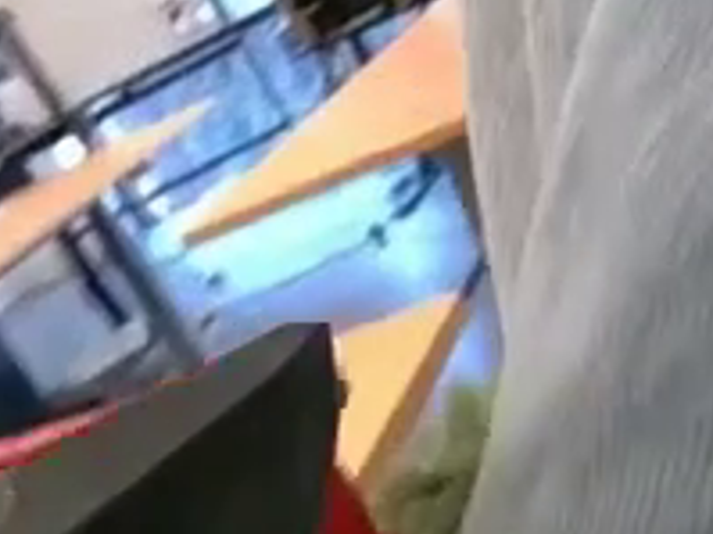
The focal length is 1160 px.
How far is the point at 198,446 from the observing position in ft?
0.279

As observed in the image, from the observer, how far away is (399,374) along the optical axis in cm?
94.5

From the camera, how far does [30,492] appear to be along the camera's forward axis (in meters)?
0.079

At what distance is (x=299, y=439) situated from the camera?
10.1 cm

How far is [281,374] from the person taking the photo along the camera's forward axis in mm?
98

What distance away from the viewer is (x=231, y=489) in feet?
0.292

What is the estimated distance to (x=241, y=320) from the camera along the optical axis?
4.001m

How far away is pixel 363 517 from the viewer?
477 millimetres
